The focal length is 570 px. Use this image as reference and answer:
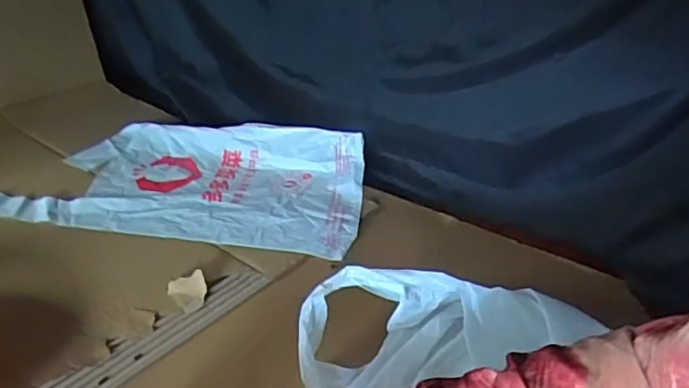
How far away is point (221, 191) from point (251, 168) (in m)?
0.08

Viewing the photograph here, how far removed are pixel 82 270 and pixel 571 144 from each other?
0.53 m

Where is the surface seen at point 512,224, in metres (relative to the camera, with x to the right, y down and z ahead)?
(0.195, 0.036, 0.679)

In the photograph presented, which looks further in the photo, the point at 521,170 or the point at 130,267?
the point at 521,170

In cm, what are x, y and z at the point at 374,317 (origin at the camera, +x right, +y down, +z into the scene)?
(2.8, 11.7, 54.3)

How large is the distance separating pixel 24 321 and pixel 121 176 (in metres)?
0.27

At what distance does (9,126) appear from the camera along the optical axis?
2.756ft

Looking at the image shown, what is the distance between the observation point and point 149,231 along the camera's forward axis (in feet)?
2.10

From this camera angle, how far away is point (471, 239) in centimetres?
66.3

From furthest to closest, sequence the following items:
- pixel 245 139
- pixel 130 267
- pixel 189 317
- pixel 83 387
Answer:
1. pixel 245 139
2. pixel 130 267
3. pixel 189 317
4. pixel 83 387

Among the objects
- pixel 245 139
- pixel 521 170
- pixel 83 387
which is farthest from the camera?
pixel 245 139

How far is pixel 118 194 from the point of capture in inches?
27.38

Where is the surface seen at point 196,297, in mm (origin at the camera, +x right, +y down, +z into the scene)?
(-142, 99, 544)

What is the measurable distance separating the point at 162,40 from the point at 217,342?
0.58 m

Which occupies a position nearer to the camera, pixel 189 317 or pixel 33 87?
pixel 189 317

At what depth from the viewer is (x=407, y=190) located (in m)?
0.76

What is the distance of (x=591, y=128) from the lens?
0.60m

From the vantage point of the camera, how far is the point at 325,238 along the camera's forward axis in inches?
25.39

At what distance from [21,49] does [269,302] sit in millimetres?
685

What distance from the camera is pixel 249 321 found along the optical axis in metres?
0.53

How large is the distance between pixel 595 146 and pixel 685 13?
144 mm

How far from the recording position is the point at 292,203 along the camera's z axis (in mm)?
699

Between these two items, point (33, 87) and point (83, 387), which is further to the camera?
point (33, 87)
